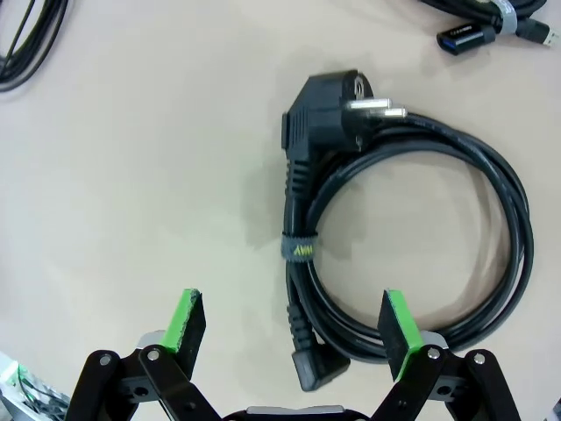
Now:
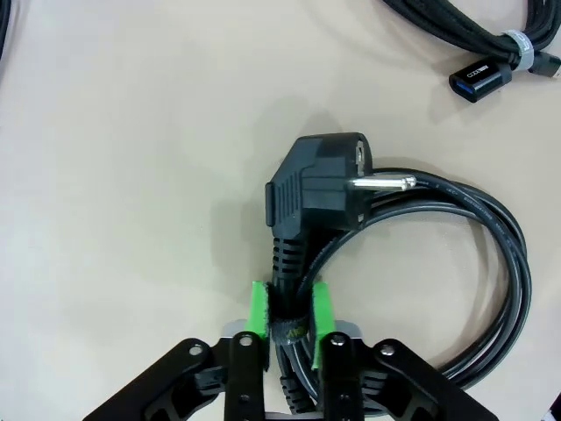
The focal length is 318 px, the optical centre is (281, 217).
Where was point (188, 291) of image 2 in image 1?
[206, 222]
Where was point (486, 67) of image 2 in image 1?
[470, 27]
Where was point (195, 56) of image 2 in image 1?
[227, 21]
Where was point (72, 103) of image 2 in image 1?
[123, 59]
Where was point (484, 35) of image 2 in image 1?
[466, 0]
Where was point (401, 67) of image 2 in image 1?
[396, 30]
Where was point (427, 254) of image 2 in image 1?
[426, 198]
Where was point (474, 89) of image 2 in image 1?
[456, 44]
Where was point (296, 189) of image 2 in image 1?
[300, 115]
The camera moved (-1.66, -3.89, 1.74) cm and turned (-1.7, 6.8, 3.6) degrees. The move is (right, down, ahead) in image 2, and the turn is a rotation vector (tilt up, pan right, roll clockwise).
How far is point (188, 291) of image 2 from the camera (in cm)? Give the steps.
In image 1: (206, 222)
Lens distortion: small
Corrected for the turn = (206, 222) rotated by (1.7, -6.8, -3.6) degrees = (165, 219)
Shift in y = 219 − 291 = -72 px
Pixels from centre = 219 − 217 = 2 px
Depth = (focal length × move down − pixels from centre × move ahead) ÷ shift = (318 × (-3.89) − 2 × 1.74) ÷ (-72) = (-1237.02 − 3.48) ÷ (-72) = -1240.5 ÷ (-72) = 17.2 cm
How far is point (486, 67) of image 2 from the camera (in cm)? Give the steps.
In image 1: (470, 27)
Lens distortion: too large to triangulate
Depth by eye ≈ 11.1 cm
